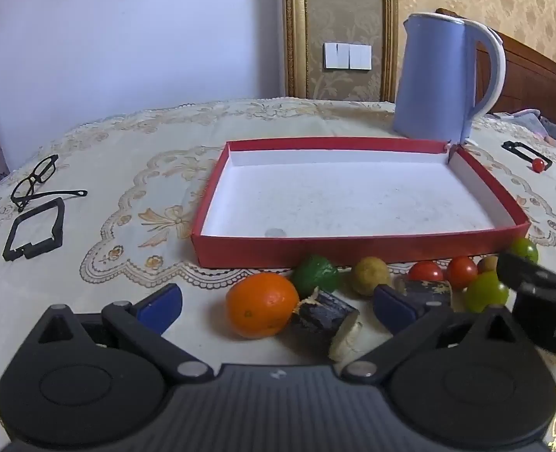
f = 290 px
Looking at the surface at x=375, y=78 and the surface at x=117, y=180, the one further back is the surface at x=375, y=78.
The green fruit seen at x=315, y=275 sits 184 mm from the camera.
The distance from the green fruit seen at x=315, y=275 to the red tray seen at x=359, y=248 is 41 mm.
